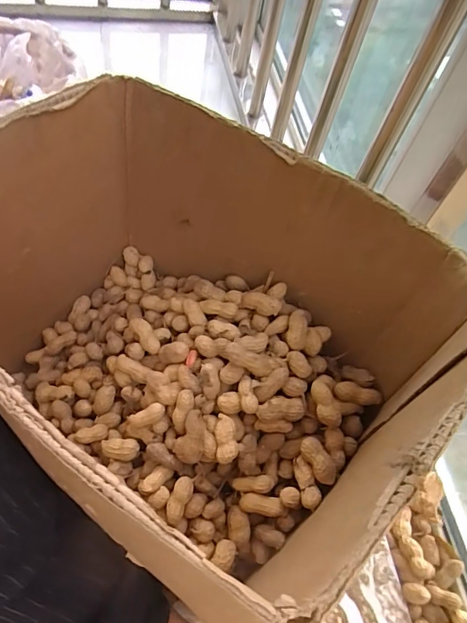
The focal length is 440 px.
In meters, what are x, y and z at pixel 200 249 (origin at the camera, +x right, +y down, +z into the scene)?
(-0.033, -0.055, 0.427)

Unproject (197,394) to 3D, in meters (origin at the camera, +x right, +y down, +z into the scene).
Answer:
(-0.030, 0.069, 0.348)

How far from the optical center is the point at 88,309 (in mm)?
468

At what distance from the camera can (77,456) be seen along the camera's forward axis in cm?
17.6

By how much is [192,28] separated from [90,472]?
1033mm

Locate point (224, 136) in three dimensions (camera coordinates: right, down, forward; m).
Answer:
(-0.008, -0.123, 0.337)

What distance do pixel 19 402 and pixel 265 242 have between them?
0.825 ft

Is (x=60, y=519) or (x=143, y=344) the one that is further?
(x=143, y=344)

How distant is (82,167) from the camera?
39.2cm

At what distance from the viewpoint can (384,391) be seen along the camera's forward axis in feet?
1.189

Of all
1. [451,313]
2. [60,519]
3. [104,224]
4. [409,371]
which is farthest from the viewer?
[104,224]

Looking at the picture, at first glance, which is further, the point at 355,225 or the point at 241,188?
the point at 241,188

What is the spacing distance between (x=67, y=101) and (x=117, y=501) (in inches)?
11.17

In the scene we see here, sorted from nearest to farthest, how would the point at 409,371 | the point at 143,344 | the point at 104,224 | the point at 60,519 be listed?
the point at 60,519 < the point at 409,371 < the point at 143,344 < the point at 104,224

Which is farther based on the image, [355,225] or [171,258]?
[171,258]

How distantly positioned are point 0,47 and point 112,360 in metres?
0.440

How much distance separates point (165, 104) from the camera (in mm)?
348

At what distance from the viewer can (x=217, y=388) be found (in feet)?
1.147

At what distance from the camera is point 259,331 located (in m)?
0.368

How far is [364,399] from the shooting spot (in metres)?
0.363

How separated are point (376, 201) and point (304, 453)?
18.8 cm

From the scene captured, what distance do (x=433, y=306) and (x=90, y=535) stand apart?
269 millimetres

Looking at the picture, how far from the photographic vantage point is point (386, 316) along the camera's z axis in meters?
0.346
